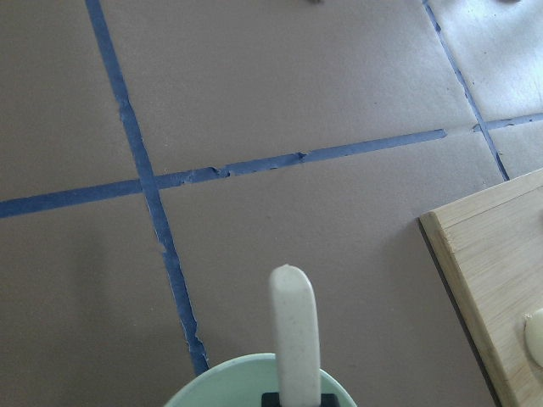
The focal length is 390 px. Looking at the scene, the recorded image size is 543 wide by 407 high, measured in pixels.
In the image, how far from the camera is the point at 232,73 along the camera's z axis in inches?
12.73

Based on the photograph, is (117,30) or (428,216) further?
(428,216)

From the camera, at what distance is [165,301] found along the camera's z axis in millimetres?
245

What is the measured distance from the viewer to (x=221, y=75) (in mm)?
318

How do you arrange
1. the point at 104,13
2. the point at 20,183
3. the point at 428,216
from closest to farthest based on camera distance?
the point at 20,183
the point at 104,13
the point at 428,216

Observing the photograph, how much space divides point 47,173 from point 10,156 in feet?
0.071

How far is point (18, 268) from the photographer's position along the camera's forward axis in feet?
0.710

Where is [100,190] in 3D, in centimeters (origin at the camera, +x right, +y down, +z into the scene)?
(-10.8, -1.0, 24.9)

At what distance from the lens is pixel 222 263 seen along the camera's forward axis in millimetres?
269

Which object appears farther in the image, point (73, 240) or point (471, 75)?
point (471, 75)

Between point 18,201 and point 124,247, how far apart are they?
0.210 feet

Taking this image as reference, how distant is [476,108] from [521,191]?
0.113 m

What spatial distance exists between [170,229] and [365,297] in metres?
0.161

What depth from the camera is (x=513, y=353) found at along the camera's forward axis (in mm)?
344

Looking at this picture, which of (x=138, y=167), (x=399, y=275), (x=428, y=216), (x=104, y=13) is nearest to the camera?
(x=138, y=167)

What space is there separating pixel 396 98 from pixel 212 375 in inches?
13.04

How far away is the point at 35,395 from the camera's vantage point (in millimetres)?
202

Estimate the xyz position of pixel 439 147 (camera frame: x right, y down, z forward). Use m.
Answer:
(0.177, -0.062, 0.416)

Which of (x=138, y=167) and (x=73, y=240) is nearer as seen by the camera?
(x=73, y=240)

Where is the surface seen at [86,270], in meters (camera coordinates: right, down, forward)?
(-0.109, 0.038, 0.231)

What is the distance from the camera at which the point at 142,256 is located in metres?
0.247

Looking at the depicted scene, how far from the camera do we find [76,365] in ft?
0.704

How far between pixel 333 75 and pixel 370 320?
226 millimetres
